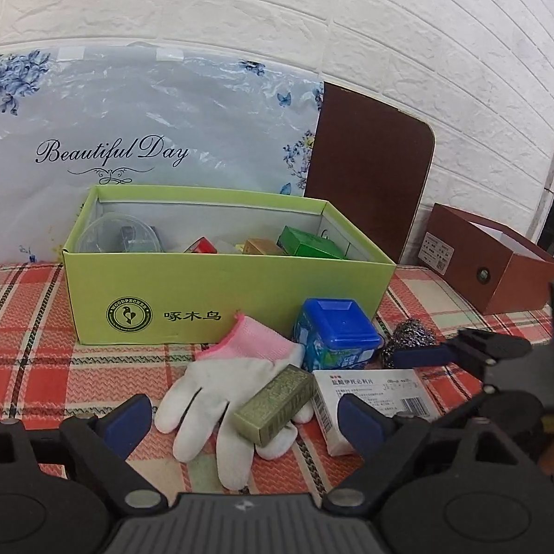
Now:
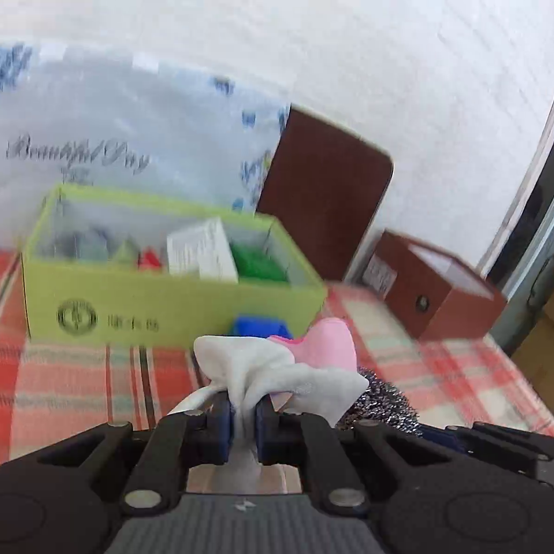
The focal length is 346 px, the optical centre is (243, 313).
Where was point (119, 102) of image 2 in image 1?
[148, 95]
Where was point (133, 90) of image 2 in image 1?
[161, 82]
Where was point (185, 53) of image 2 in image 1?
[207, 41]
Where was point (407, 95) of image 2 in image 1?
[435, 63]
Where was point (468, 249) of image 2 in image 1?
[516, 218]
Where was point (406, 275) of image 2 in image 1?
[463, 249]
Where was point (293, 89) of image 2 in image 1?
[321, 65]
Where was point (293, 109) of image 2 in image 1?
[327, 85]
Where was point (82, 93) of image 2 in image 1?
[107, 91]
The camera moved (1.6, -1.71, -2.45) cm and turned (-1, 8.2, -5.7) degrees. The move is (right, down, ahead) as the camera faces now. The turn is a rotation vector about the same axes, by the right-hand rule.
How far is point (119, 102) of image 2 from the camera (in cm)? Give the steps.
Match in image 1: (148, 95)
Lens distortion: too large to triangulate
Depth ≈ 30.9 cm
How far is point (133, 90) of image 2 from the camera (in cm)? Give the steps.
Match in image 1: (161, 82)
Lens distortion: too large to triangulate
Depth ≈ 30.6 cm
